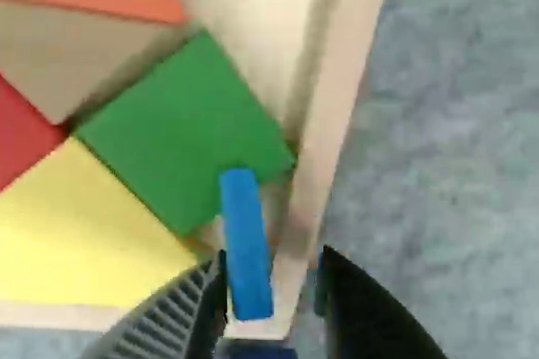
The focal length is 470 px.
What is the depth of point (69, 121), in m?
0.109
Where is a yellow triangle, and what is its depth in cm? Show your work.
Location: (66, 238)
Edges: (3, 191), (93, 304)
Size in the image = sqrt((93 - 3)^2 + (304 - 191)^2) = 144 px
Actual size ≈ 3.9 cm
Depth = focal length * actual size / size in the image = 470 * 3.9 / 144 = 12.7 cm
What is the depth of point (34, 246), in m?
0.119
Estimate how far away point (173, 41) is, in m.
0.102
